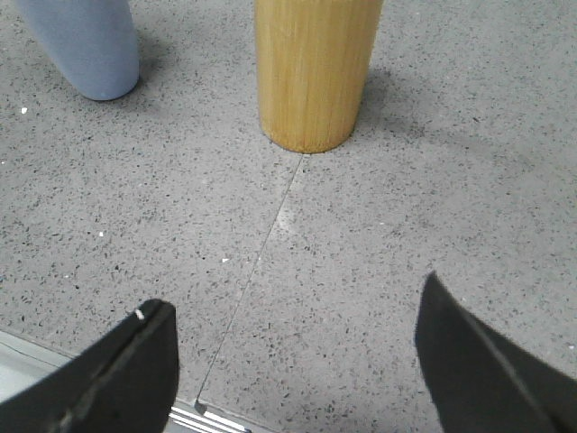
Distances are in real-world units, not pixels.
distance from point (397, 78) to point (541, 346) is roughly 24 centimetres
distance from point (202, 276) to point (491, 73) is roughly 31 centimetres
Along the camera's viewing axis, point (563, 325) is 28 centimetres out.
The camera sees point (306, 215) at a depth of 32 centimetres.
The distance between the lens and point (202, 276) is 29 centimetres.
Looking through the camera, point (541, 346) is about 27 centimetres away.
The estimated depth of point (397, 78) from the camera is 40 centimetres.
Relative to the camera, point (491, 73) sits at a depth of 40 centimetres.
